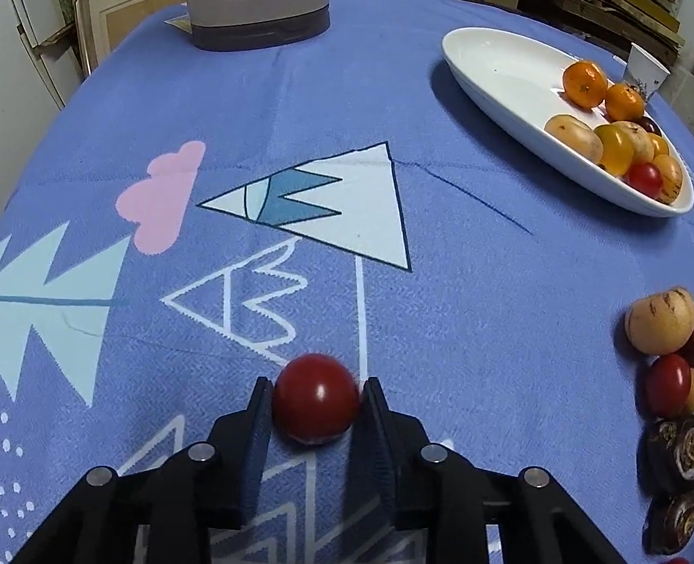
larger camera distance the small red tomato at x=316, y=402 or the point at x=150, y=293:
the point at x=150, y=293
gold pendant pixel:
gold pendant not found
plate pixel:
x=504, y=62
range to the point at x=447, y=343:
5.6 inches
